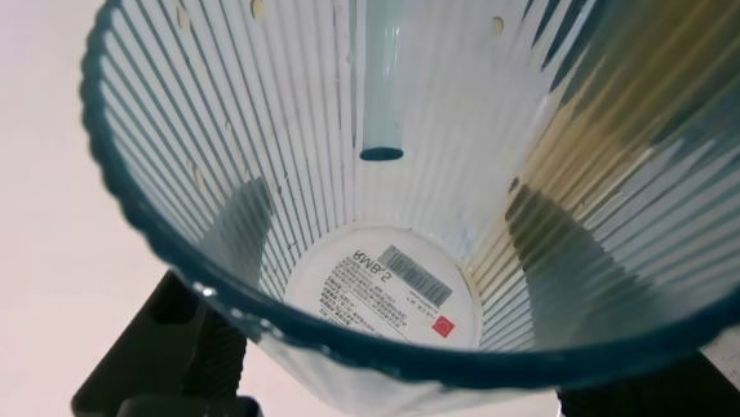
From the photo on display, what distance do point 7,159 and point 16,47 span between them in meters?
0.081

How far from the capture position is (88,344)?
0.293 metres

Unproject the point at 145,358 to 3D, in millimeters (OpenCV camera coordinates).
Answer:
(-39, 26, 71)

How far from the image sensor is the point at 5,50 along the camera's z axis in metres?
0.290

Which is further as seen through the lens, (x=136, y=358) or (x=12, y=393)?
(x=12, y=393)

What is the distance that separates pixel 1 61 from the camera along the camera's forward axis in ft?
0.955

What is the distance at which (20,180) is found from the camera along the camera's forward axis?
0.959 feet

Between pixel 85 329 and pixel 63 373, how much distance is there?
37mm

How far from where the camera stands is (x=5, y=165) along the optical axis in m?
0.293

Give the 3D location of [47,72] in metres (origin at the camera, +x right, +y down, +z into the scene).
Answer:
(-0.232, -0.097, 0.288)

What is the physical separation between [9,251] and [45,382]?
0.331 ft

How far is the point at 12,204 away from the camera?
293 millimetres

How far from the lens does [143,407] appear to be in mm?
60

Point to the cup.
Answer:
(386, 138)

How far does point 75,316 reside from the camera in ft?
0.961

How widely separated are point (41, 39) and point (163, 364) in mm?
329
